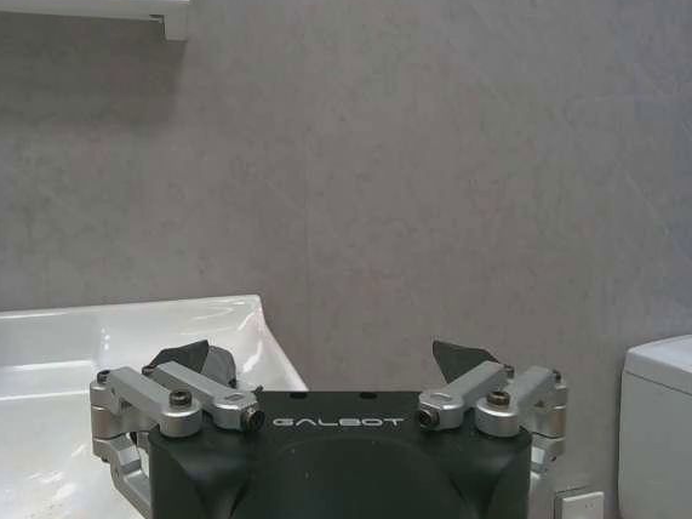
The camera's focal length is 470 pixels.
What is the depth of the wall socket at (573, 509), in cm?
88.0
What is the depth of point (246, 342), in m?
0.626
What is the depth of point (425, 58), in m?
0.747
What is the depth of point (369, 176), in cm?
73.9
